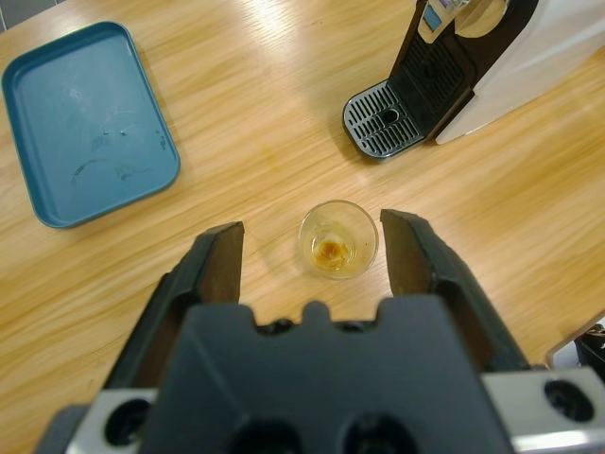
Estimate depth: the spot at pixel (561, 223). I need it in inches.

The spot at pixel (561, 223) sits about 13.4 in away.

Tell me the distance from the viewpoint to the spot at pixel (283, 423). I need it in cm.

Around 4.2 cm.

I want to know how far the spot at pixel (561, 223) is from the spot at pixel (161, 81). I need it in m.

That's roughly 0.527 m.

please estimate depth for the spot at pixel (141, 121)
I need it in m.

Roughly 0.338 m.

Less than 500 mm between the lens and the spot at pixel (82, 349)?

Yes.

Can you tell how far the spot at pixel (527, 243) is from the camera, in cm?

I'd estimate 33.6 cm.

